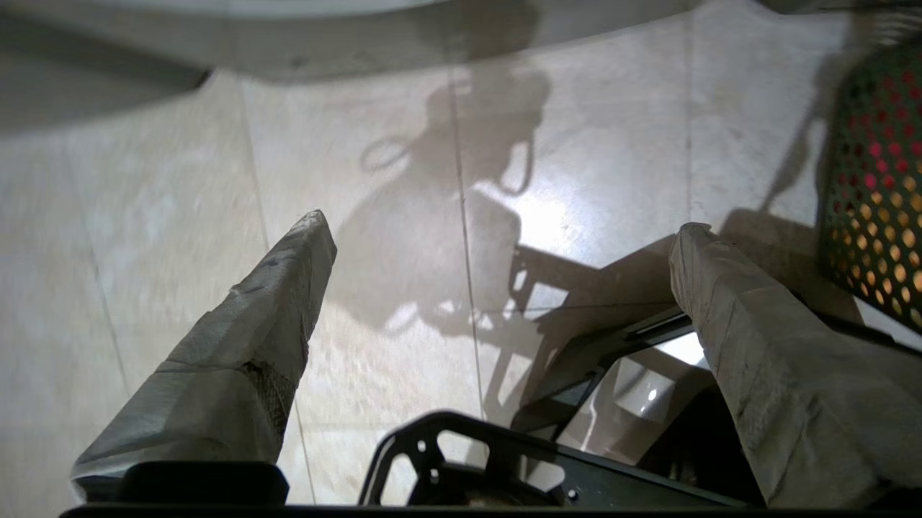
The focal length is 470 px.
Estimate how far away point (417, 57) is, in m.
0.614
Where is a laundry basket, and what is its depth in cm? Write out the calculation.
Position in the image: (875, 187)
Edge pixels: (869, 55), (869, 303)
Apparent span = 303 − 55 = 248 px
Physical span ≈ 31.2 cm
Distance = focal length × physical span / apparent span = 470 × 31.2 / 248 = 59.1 cm
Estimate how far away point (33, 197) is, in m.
0.815
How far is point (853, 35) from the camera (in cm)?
62.1
